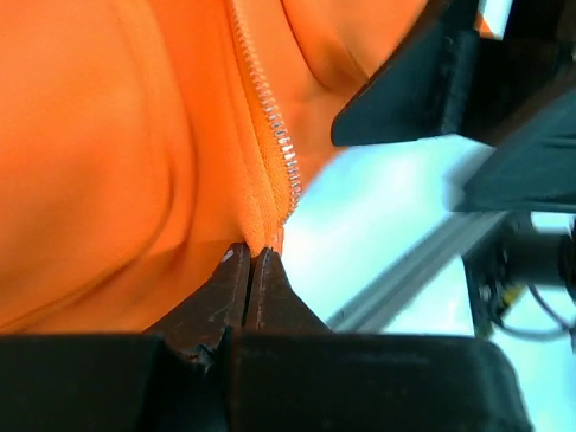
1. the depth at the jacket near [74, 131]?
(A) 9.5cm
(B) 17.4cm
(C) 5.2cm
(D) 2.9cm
B
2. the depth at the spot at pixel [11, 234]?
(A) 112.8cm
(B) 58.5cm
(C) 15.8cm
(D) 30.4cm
C
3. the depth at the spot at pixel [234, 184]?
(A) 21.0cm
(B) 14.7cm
B
